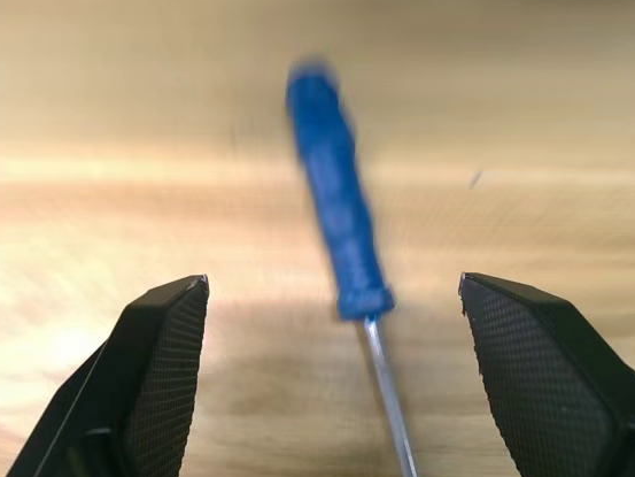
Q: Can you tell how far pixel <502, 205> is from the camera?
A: 164 mm
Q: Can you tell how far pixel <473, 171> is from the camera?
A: 166 mm
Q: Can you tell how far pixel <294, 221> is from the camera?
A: 158 mm
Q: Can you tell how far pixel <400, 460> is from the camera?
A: 141 mm
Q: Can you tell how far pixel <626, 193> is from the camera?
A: 168 mm
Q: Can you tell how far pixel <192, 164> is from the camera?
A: 161 mm
